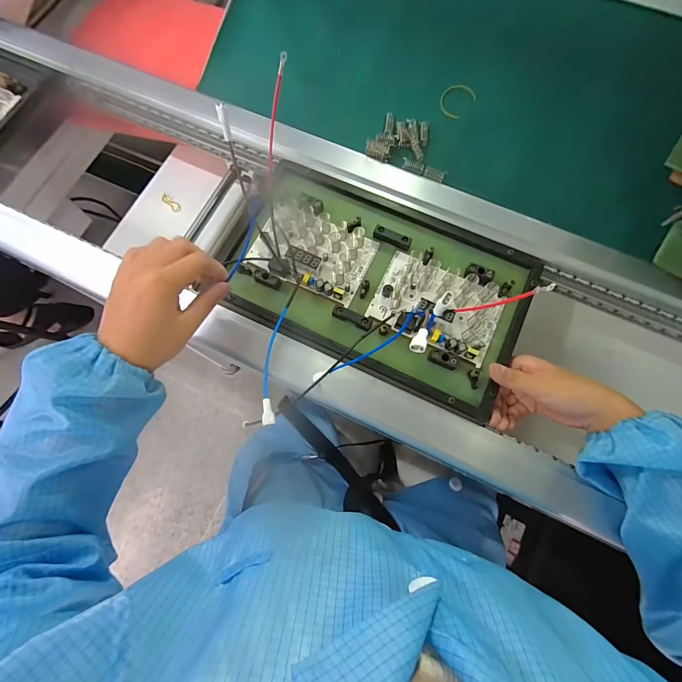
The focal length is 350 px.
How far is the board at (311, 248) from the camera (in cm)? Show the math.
Edge pixels: (264, 225), (365, 275)
Actual size ≈ 12.9 cm
Size in the image = √((365 - 264)² + (275 - 225)²) = 113 px
Distance from the camera = focal length · actual size / size in the image = 350 · 12.9 / 113 = 40.0 cm
